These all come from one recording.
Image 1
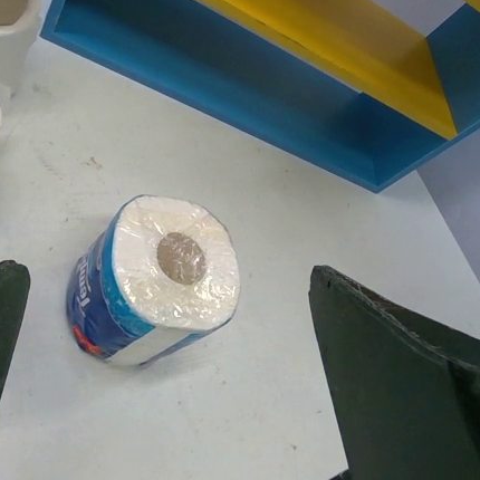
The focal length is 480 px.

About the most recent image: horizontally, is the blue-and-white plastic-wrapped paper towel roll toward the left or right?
left

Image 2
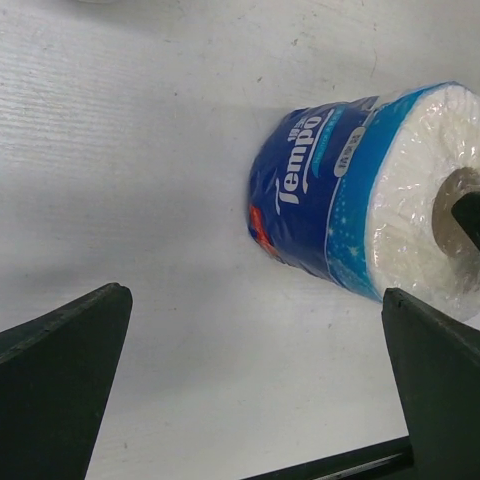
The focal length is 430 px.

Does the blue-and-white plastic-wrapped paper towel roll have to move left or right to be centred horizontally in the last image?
left

